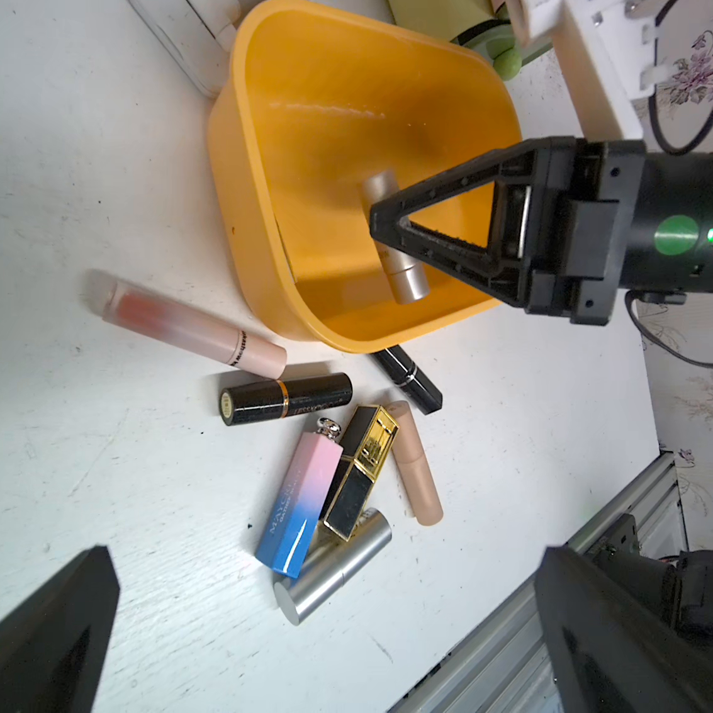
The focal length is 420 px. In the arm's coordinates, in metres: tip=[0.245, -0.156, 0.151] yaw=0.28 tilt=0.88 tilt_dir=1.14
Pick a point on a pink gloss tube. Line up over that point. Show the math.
Pink gloss tube: pixel (151, 315)
Where the gripper would land: (158, 481)
Offset right in the image ~ -0.012 m
Offset up in the image ~ 0.072 m
Image right, in the arm's axes = (cos(yaw), sin(yaw)) = (cos(0.28), sin(0.28)) = (0.961, 0.276)
Image up, in the arm's axes = (-sin(yaw), cos(yaw)) = (-0.276, 0.961)
Move = offset right * image right + offset up * image up = -0.012 * (0.961, 0.276) + 0.072 * (-0.276, 0.961) = (-0.031, 0.066) m
Target = tip + move = (0.245, -0.156) + (-0.031, 0.066) = (0.214, -0.090) m
Distance to move = sqrt((-0.031)**2 + 0.066**2) = 0.073 m
Lined up to begin with (within 0.02 m)? 0.073 >= 0.02, so no
